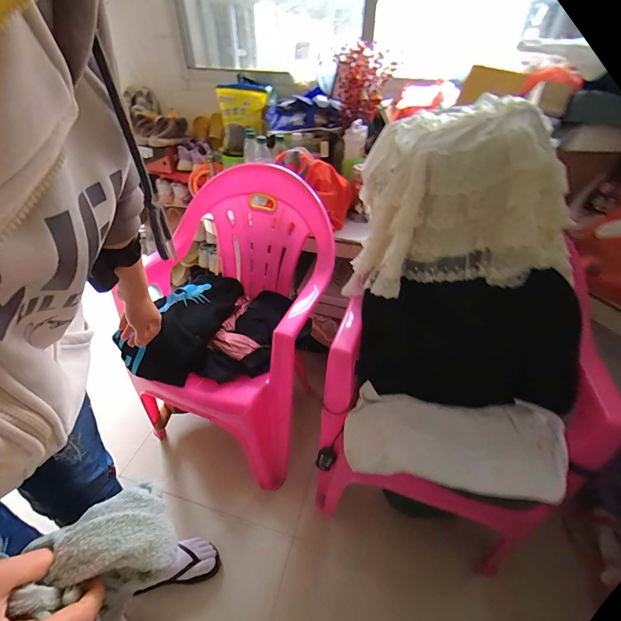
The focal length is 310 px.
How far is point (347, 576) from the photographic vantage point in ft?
2.848

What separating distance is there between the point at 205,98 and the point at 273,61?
1.025 ft

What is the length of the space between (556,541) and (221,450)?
1008 millimetres

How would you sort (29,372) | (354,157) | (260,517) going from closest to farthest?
(29,372) < (260,517) < (354,157)

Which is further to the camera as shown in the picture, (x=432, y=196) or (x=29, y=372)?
(x=432, y=196)

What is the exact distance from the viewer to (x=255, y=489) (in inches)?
38.11

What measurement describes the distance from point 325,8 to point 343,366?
48.42 inches

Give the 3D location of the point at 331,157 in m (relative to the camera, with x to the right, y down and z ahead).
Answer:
(0.075, -0.543, 1.105)

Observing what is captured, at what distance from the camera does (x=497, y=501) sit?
1.933 ft

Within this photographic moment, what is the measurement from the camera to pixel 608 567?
772mm

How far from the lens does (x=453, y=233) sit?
0.652 m

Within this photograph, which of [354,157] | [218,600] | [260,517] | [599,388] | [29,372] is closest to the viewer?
[29,372]

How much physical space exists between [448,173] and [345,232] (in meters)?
0.421

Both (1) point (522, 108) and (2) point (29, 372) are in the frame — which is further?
(1) point (522, 108)

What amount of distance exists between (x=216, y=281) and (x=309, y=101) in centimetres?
69.3

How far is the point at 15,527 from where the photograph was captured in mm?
419

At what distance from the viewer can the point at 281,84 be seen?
116.0 centimetres

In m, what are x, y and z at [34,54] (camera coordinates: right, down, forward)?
(-0.121, -0.112, 0.136)

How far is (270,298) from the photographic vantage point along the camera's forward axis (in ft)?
3.281

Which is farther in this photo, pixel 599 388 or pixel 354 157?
pixel 354 157

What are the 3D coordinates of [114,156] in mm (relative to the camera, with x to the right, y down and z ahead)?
(-138, -108, 220)

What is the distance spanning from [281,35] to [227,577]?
71.96 inches

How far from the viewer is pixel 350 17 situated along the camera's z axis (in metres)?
1.002
